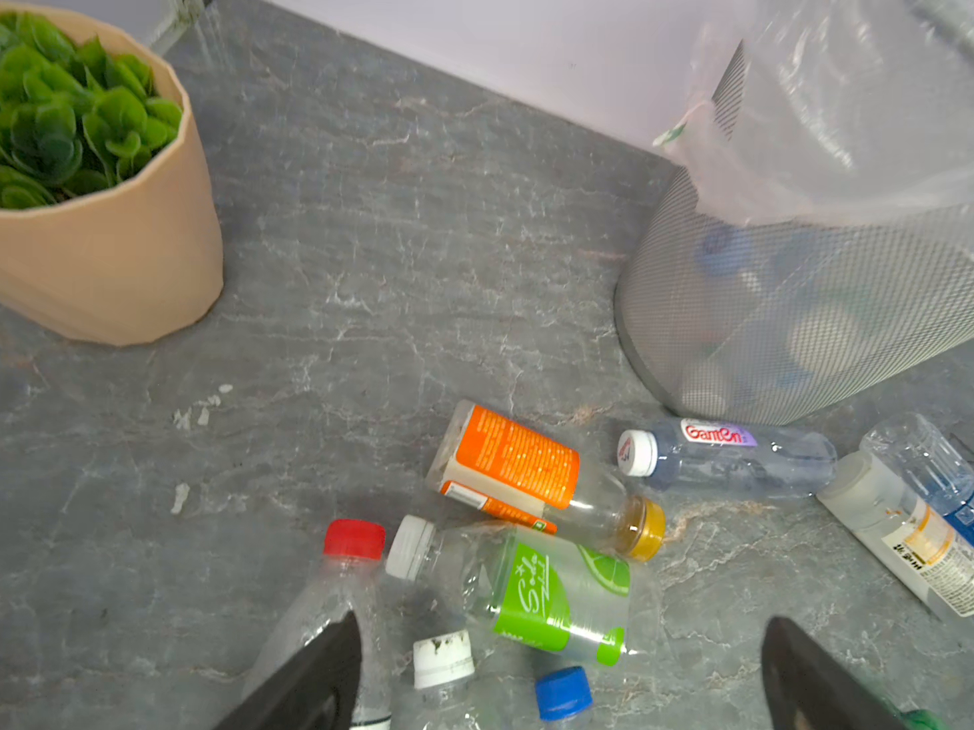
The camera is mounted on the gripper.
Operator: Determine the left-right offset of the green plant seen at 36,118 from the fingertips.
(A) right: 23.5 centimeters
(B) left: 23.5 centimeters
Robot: (B) left: 23.5 centimeters
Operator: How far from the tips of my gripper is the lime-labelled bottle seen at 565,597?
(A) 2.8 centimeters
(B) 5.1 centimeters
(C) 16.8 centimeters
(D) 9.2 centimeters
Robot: (C) 16.8 centimeters
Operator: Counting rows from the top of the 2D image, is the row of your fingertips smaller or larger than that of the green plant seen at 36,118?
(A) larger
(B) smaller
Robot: (A) larger
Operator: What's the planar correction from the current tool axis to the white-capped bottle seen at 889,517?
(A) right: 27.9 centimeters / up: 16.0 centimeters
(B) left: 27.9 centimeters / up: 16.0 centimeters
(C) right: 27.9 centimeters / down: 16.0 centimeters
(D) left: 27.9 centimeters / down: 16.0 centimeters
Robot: (C) right: 27.9 centimeters / down: 16.0 centimeters
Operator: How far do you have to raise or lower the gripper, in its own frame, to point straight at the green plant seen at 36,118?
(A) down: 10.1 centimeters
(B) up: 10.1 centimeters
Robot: (B) up: 10.1 centimeters
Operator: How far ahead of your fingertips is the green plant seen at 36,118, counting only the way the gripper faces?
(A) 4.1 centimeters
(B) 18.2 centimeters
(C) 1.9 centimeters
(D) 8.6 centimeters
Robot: (B) 18.2 centimeters
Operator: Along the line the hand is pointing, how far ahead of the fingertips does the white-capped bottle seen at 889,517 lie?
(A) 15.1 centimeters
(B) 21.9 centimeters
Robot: (B) 21.9 centimeters
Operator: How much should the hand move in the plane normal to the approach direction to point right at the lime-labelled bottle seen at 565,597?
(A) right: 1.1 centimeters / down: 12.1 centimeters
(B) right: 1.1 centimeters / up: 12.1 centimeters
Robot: (A) right: 1.1 centimeters / down: 12.1 centimeters
